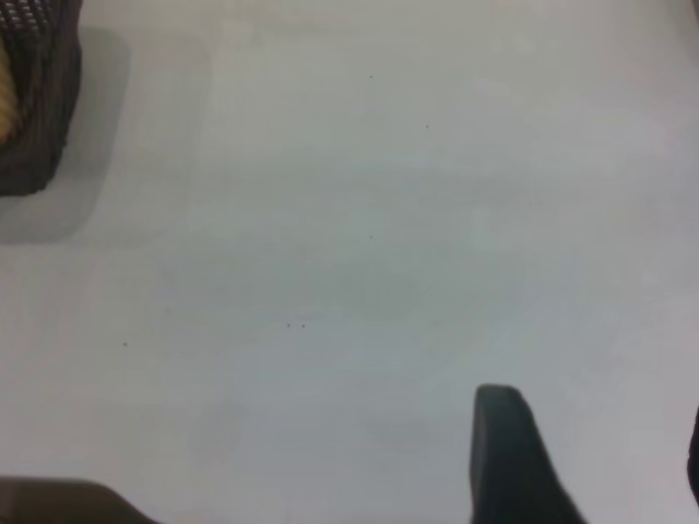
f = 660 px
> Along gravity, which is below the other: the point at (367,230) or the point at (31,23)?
The point at (367,230)
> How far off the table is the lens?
Approximately 426 mm
